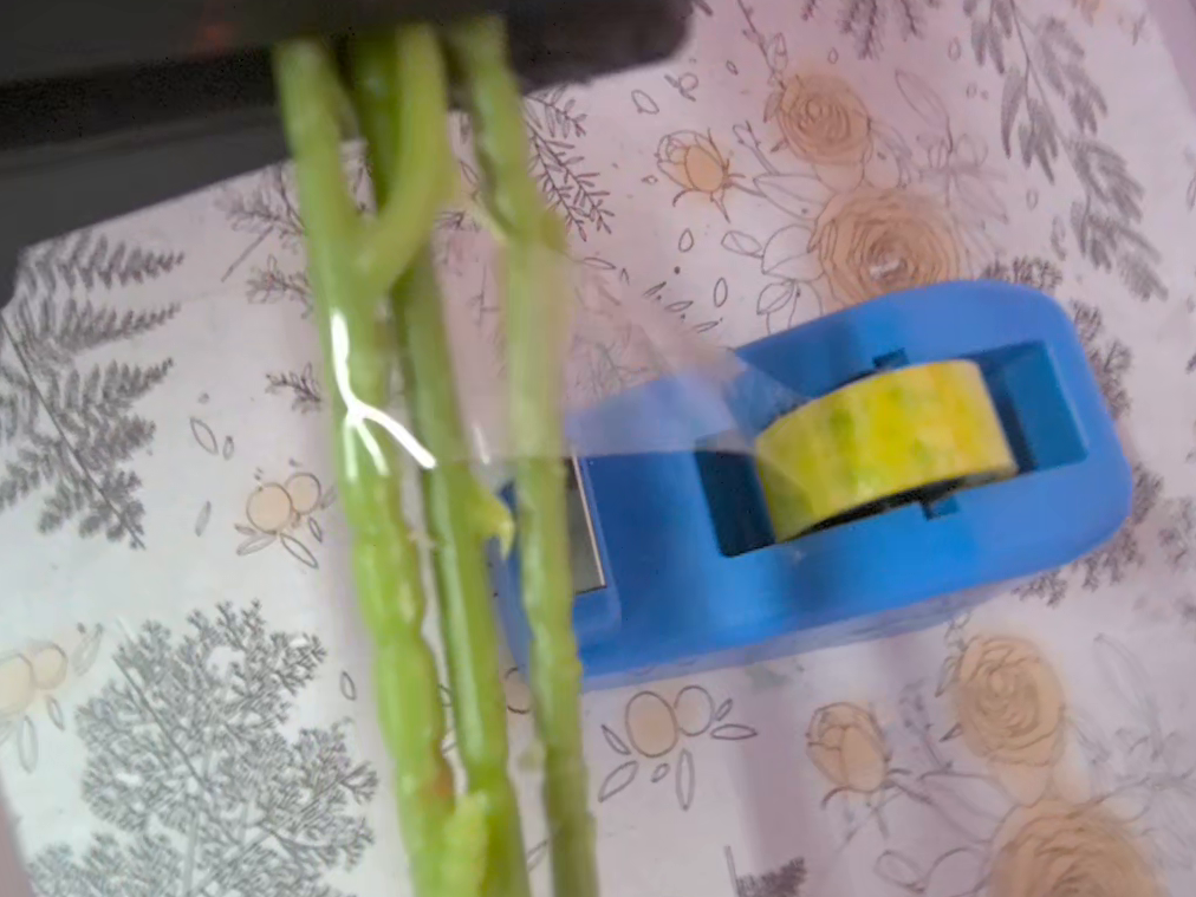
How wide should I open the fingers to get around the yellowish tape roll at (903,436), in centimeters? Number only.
1.9
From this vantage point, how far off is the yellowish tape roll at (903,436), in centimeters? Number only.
13.1
